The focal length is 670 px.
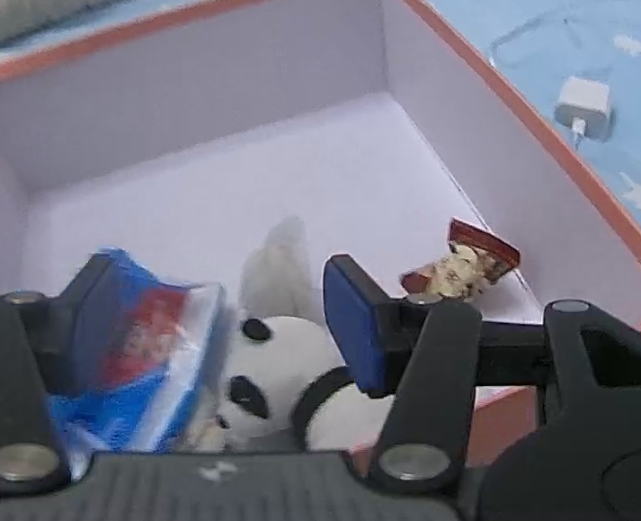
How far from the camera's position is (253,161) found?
0.477 meters

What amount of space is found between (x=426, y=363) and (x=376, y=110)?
42.9 centimetres

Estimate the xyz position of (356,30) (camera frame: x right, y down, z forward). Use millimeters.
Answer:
(28, -165, 464)

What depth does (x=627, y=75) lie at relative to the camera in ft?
1.611

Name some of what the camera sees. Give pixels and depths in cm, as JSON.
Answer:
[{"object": "snack packet", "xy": [463, 270], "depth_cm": 34.4}, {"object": "box", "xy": [166, 22], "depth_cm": 42.1}, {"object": "panda toy", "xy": [274, 373], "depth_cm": 29.2}, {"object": "white charger", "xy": [584, 103], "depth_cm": 45.0}]

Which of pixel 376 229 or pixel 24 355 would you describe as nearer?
pixel 24 355

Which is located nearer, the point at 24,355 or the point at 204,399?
the point at 24,355

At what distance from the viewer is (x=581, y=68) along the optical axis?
19.84 inches

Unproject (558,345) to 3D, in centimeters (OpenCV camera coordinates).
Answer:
(3.2, 1.3, 8.6)

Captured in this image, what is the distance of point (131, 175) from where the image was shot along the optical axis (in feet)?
1.584

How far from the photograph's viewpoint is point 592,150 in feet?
1.444

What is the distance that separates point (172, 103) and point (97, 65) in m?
0.063

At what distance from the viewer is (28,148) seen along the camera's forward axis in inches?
17.68

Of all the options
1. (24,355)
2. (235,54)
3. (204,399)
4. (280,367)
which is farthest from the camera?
(235,54)

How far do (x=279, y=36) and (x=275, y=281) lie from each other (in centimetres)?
20.3

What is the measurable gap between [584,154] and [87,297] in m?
0.407

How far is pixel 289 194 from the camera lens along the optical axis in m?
0.450

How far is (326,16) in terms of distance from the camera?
452 mm
